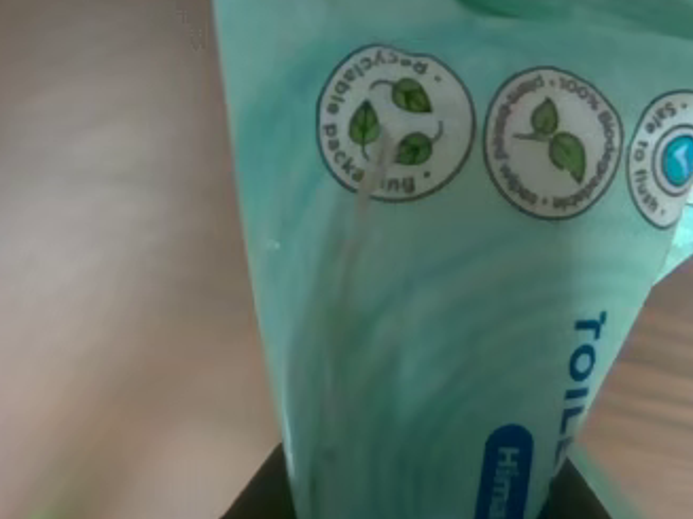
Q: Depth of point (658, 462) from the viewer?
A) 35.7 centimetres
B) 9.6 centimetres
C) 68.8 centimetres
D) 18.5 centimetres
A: D) 18.5 centimetres
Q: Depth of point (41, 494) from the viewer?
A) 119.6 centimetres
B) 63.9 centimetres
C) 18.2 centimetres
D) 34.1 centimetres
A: D) 34.1 centimetres
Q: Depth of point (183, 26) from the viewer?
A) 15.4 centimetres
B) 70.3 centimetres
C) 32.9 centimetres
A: A) 15.4 centimetres
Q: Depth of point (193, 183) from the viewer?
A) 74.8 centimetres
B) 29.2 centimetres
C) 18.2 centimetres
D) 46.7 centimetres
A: C) 18.2 centimetres
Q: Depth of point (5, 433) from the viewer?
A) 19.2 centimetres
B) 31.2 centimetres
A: B) 31.2 centimetres
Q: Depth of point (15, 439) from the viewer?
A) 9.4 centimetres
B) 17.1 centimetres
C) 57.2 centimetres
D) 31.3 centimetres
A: D) 31.3 centimetres
